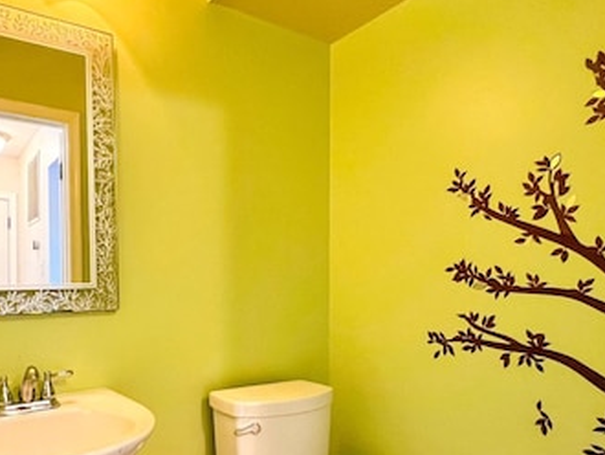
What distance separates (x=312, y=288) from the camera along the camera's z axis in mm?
1807

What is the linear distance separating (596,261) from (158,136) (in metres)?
1.24

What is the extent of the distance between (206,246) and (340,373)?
29.4 inches

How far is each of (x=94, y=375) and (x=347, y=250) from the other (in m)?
1.04

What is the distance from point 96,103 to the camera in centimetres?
130

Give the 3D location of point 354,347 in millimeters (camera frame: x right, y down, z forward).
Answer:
(183, 472, 1734)

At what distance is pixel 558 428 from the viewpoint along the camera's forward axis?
124 cm

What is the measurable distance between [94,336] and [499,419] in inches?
47.0

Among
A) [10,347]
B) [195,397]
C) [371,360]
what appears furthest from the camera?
[371,360]

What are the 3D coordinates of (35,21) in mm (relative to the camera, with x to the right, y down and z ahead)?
(-741, -557, 1224)

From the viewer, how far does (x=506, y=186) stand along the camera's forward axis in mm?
1412

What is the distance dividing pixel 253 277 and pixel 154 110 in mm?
649

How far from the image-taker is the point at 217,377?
1.47 metres

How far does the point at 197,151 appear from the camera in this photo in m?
1.52

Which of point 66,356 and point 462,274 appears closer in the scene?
point 66,356

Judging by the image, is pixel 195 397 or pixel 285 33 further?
pixel 285 33

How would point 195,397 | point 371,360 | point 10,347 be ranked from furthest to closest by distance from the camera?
point 371,360, point 195,397, point 10,347

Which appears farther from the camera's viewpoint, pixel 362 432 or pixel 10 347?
pixel 362 432

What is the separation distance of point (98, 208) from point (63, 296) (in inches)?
10.9

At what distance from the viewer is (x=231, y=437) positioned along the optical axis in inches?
51.1

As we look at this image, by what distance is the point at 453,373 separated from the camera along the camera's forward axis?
1.44 m

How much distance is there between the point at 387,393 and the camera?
5.25ft

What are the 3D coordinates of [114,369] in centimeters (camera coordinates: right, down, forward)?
(-57, 43, 125)
